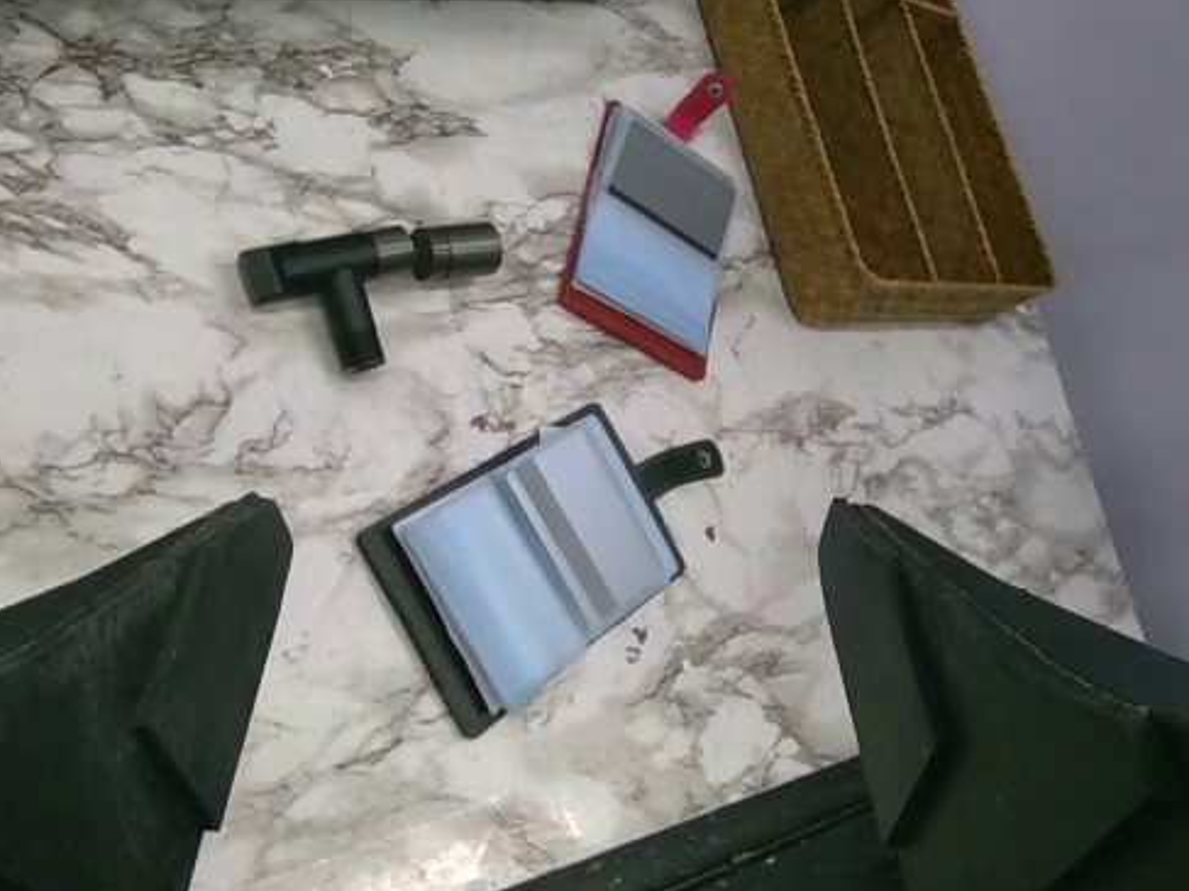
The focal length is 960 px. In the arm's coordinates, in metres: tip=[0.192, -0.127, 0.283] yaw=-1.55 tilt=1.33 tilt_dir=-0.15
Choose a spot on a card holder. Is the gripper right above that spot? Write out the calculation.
Card holder: pixel (513, 567)
Spot straight below the gripper: (156, 687)
Gap right in the image ≈ 0.145 m
Gap up in the image ≈ 0.062 m
Image right, in the arm's axes = (cos(yaw), sin(yaw)) = (cos(-1.55), sin(-1.55)) = (0.021, -1.000)
Image up, in the arm's axes = (-sin(yaw), cos(yaw)) = (1.000, 0.021)
Move = gap right * image right + gap up * image up = 0.145 * (0.021, -1.000) + 0.062 * (1.000, 0.021) = (0.065, -0.144) m
New position = tip + move = (0.192, -0.127) + (0.065, -0.144) = (0.257, -0.271) m
Distance to move = sqrt(0.065^2 + (-0.144)^2) = 0.158 m
Lined up (within 0.02 m)? 0.158 >= 0.02, so no
